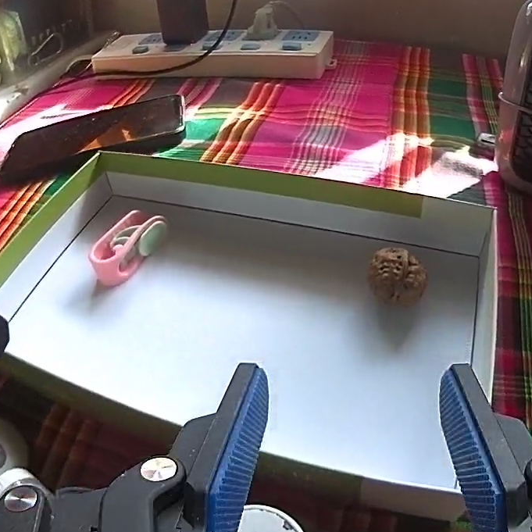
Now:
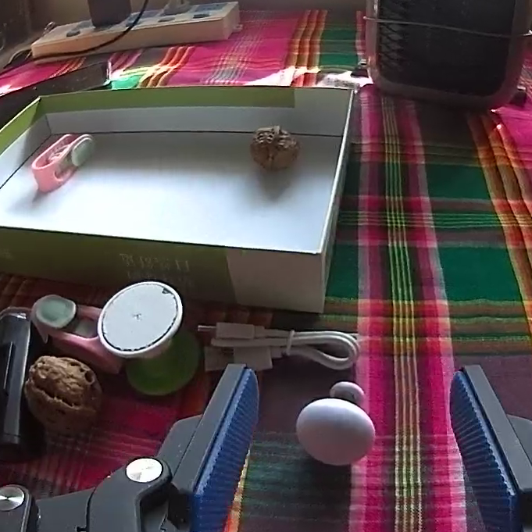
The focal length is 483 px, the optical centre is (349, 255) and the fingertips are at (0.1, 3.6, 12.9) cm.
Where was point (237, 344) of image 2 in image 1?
out of view
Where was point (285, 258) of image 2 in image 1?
[428, 494]
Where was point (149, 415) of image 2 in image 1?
out of view
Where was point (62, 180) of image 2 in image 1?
[128, 273]
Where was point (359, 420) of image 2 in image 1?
out of view
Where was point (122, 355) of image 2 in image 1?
out of view
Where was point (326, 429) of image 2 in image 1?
out of view
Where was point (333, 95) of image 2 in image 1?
[466, 210]
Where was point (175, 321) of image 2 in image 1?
out of view
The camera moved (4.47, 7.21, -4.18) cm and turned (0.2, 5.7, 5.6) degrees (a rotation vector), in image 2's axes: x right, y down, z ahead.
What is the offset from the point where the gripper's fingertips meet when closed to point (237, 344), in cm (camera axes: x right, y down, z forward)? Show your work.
Match in image 1: out of view, so can't triangulate
Estimated depth ≈ 17.9 cm
Right of the camera ≈ -4.3 cm
Down from the camera ≈ 3.4 cm
Offset = (right, down, depth) - fingertips = (-4.3, 3.4, 17.9) - (0.1, 3.6, 12.9) = (-4.4, -0.2, 5.0) cm
If I closed now, would that point be between the fingertips? no
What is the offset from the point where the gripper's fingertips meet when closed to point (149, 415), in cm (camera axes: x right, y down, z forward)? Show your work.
Match in image 1: out of view, so can't triangulate
Estimated depth ≈ 16.6 cm
Right of the camera ≈ -7.7 cm
Down from the camera ≈ 6.1 cm
Offset = (right, down, depth) - fingertips = (-7.7, 6.1, 16.6) - (0.1, 3.6, 12.9) = (-7.8, 2.5, 3.7) cm
If I closed now, would that point be between the fingertips? no
